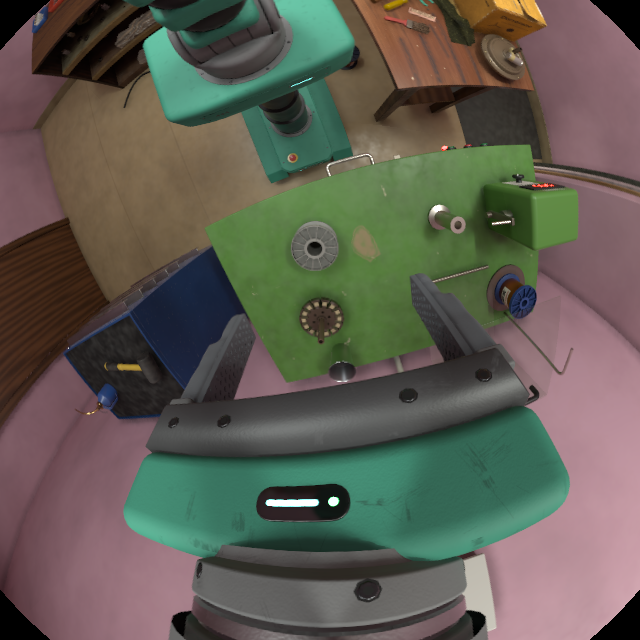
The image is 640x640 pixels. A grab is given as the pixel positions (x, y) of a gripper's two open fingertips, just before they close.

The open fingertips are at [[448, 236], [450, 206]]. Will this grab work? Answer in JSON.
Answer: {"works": true}

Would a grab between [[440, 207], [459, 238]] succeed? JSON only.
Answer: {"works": true}

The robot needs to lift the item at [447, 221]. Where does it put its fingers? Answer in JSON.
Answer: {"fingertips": [[445, 233], [454, 210]]}

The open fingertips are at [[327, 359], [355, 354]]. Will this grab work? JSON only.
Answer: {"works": true}

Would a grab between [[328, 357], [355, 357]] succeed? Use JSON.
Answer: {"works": true}

